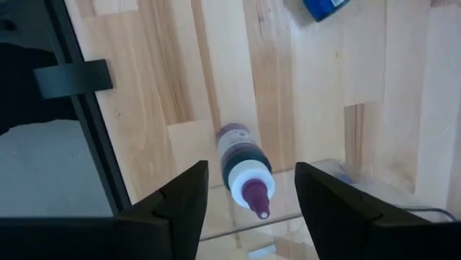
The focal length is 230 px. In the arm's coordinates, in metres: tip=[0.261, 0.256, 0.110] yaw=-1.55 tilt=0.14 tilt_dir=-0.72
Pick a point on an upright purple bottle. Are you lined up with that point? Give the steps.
Upright purple bottle: pixel (243, 173)
Going straight down, the gripper lands at: (229, 117)
Gap right in the image ≈ 0.000 m
Gap up in the image ≈ -0.016 m
Image right, in the arm's axes = (cos(yaw), sin(yaw)) = (cos(-1.55), sin(-1.55)) = (0.021, -1.000)
Image up, in the arm's axes = (-sin(yaw), cos(yaw)) = (1.000, 0.021)
Move = gap right * image right + gap up * image up = 0.000 * (0.021, -1.000) + (-0.016) * (1.000, 0.021) = (-0.016, 0.000) m
Goal = tip + move = (0.261, 0.256) + (-0.016, 0.000) = (0.245, 0.256) m
Distance to move = sqrt((-0.016)^2 + 0.000^2) = 0.016 m
Lined up (within 0.02 m)? 0.016 < 0.02, so yes
